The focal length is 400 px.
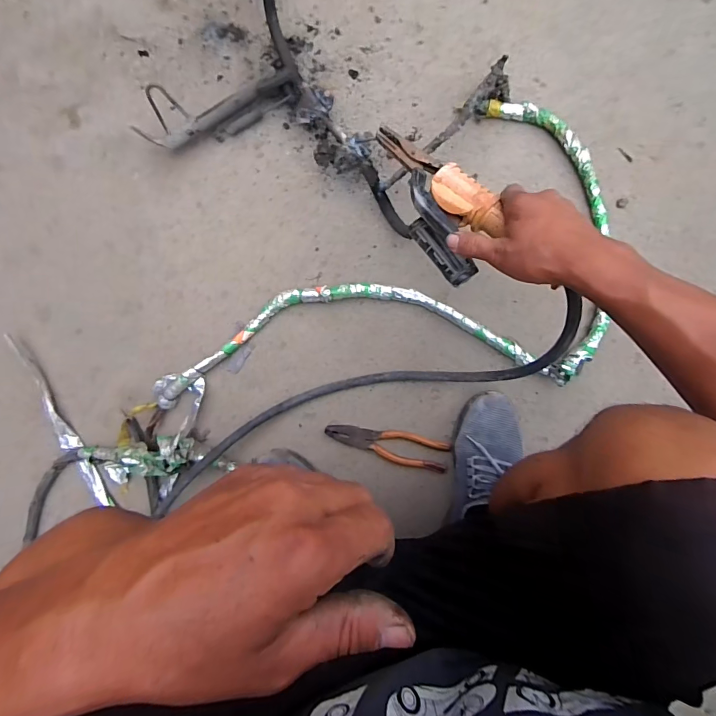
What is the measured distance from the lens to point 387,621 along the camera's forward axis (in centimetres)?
17.0

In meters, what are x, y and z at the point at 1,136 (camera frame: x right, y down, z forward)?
(-0.514, -0.320, 0.573)

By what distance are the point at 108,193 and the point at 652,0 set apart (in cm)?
80.0

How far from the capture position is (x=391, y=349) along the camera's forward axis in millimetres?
601

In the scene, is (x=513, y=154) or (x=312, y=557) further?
(x=513, y=154)

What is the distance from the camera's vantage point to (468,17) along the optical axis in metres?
0.55

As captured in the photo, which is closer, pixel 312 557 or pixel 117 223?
pixel 312 557

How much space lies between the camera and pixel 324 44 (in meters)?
0.56

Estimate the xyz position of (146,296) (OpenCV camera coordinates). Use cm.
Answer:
(-31.9, -9.2, 59.8)

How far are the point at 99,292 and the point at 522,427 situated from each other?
671 mm

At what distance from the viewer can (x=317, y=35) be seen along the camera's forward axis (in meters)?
0.56

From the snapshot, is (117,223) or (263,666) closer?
(263,666)

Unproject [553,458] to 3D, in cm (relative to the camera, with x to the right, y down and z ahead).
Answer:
(13.7, 7.1, 27.8)

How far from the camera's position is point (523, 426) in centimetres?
60.4

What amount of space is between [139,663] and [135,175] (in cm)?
62.8

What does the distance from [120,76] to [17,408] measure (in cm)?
51.5

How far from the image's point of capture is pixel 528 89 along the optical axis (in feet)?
1.82

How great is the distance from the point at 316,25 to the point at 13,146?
469 mm

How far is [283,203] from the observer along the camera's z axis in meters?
0.59

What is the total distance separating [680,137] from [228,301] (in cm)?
68.2

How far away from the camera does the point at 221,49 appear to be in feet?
1.87
